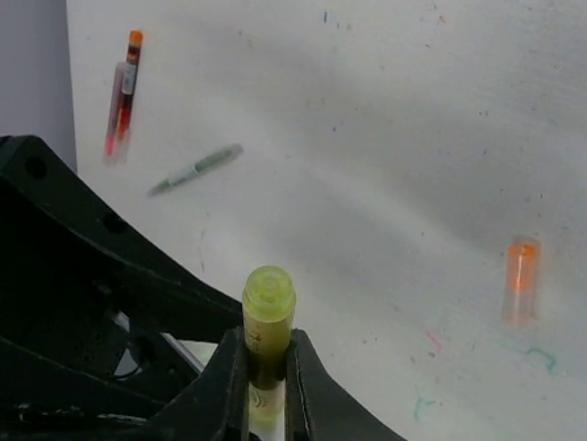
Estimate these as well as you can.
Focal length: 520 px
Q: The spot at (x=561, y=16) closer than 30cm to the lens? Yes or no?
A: yes
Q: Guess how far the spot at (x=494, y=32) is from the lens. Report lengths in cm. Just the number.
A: 23.2
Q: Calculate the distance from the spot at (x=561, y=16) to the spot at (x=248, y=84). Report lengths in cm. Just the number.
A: 20.2
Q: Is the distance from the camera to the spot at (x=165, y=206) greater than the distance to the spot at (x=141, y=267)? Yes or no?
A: yes
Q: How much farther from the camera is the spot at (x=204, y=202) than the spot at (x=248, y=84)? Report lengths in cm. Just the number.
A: 7.8
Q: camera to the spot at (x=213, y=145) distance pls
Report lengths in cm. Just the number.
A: 40.4
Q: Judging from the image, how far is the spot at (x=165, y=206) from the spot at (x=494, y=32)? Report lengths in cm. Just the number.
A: 33.6
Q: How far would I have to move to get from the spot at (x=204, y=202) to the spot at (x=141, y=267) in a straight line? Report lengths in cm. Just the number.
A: 26.0
